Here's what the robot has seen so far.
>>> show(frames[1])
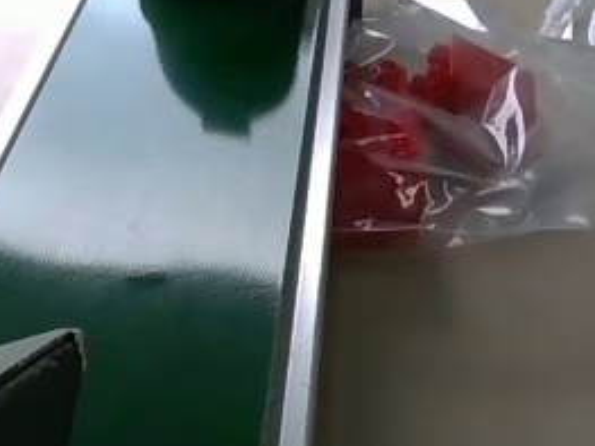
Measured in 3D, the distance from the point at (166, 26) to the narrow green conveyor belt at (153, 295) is 12 centimeters.
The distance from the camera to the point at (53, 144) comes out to 23 centimeters.
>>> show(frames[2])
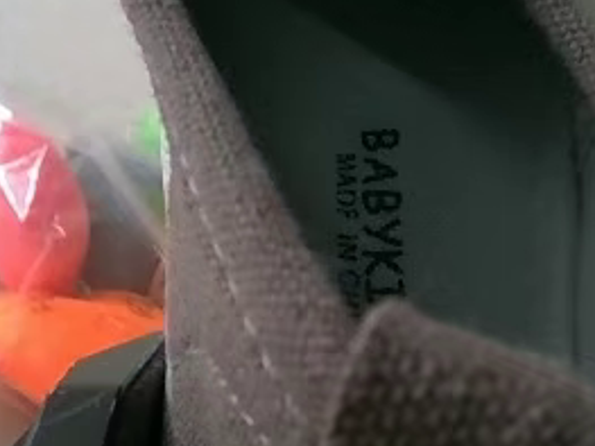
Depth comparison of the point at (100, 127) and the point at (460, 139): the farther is the point at (100, 127).
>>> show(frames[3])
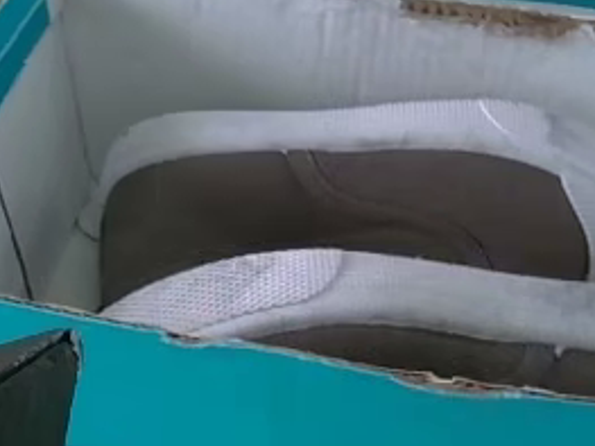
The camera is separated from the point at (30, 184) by 25 centimeters.
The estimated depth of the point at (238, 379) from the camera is 17 centimeters.
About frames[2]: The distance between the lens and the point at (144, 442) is 8 centimeters.
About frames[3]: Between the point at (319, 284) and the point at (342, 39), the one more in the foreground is the point at (319, 284).
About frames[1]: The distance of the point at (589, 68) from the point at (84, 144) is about 24 centimeters.
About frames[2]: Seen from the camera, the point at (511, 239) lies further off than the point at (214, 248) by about 4 centimeters.
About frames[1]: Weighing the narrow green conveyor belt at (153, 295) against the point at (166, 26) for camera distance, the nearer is the narrow green conveyor belt at (153, 295).
